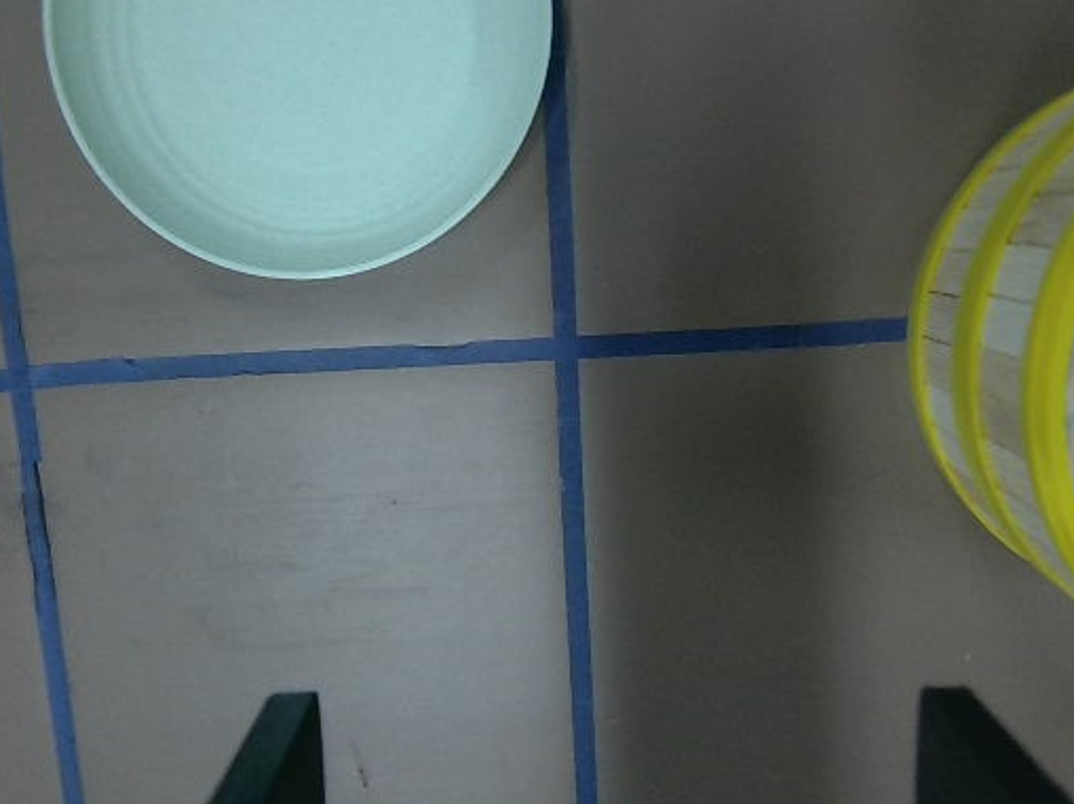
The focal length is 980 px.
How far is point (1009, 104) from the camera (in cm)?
39.7
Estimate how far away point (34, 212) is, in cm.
42.2
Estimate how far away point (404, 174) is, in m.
0.41
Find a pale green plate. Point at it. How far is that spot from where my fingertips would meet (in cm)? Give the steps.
Where the fingertips would meet: pixel (612, 712), depth ≈ 16.0 cm
Pale green plate: pixel (300, 41), depth ≈ 40.4 cm
Ahead = object depth - fingertip depth = 40.4 - 16.0 = 24.4 cm
Right of the fingertips ≈ -11.1 cm
Down from the fingertips ≈ -18.9 cm
Distance = √(ahead² + right² + down²) = √(24.4² + (-11.1)² + (-18.9)²) = 32.8 cm
